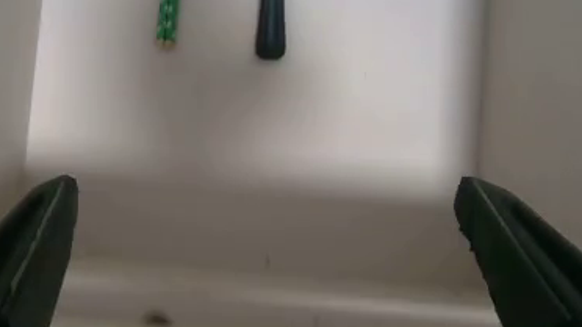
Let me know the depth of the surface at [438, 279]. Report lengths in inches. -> 14.3 in
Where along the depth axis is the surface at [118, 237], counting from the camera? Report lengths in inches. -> 13.9 in
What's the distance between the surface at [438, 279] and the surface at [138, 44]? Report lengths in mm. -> 275 mm
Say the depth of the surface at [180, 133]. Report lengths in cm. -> 37.2 cm
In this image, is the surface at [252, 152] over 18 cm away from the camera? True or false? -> true
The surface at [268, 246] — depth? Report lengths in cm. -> 36.2 cm
